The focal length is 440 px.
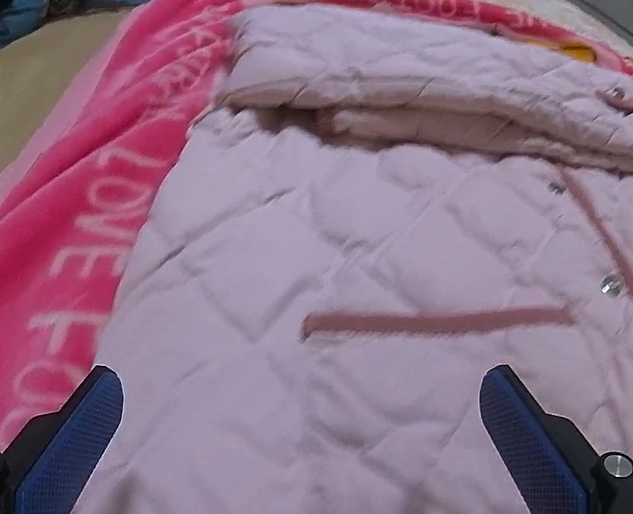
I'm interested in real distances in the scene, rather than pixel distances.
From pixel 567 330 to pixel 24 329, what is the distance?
28.5 cm

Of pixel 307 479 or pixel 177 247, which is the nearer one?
pixel 307 479

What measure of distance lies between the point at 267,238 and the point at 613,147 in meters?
0.32

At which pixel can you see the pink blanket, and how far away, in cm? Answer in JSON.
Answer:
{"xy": [28, 262], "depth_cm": 22.6}

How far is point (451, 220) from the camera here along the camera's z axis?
0.25 meters

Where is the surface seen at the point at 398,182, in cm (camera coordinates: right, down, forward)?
(5.3, -4.8, 27.8)

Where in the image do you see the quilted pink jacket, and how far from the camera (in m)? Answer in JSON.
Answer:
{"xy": [370, 297], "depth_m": 0.203}

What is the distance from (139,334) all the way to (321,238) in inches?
4.12

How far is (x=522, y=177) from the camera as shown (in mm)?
301

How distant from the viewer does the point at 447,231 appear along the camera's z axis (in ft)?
0.80

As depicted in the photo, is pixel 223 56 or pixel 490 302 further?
pixel 223 56

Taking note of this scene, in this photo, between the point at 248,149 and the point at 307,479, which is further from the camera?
the point at 248,149

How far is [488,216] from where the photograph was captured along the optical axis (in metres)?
0.26

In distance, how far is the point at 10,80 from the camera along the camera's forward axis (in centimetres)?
44.6

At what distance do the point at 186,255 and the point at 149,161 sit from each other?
0.14 meters

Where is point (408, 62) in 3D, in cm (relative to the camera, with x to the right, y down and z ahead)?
(7.2, -15.0, 31.1)

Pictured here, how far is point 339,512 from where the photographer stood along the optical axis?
0.14 metres

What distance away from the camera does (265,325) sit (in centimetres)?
18.8

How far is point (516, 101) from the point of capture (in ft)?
0.97
